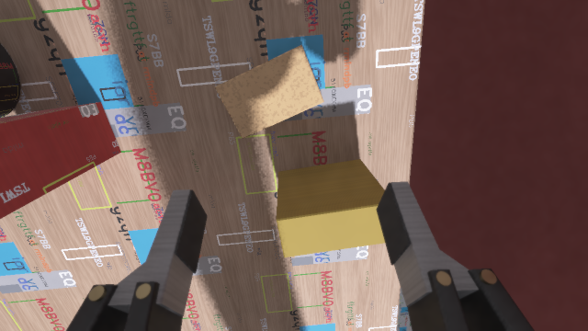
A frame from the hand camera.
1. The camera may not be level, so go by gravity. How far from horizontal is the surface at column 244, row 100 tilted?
0°
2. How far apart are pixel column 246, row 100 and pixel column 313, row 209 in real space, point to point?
9.7 cm
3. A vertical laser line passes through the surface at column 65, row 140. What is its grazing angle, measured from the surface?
0°
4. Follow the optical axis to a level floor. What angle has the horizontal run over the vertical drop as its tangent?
22°
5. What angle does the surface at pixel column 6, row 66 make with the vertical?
0°
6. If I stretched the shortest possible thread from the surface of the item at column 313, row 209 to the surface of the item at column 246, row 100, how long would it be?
4.2 cm
